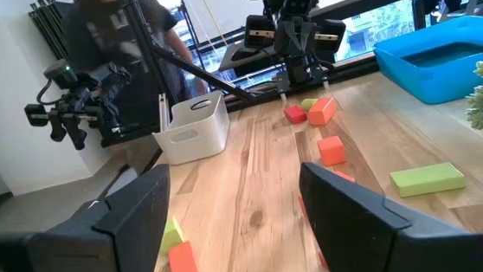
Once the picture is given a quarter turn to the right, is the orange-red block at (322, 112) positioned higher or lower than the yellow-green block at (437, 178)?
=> Higher.
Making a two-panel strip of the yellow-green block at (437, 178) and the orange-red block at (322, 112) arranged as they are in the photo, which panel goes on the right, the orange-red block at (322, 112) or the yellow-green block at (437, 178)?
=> The yellow-green block.
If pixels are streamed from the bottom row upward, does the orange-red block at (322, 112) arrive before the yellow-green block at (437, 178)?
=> No.
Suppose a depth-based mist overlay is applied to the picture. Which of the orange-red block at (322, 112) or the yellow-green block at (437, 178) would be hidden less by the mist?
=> The yellow-green block.
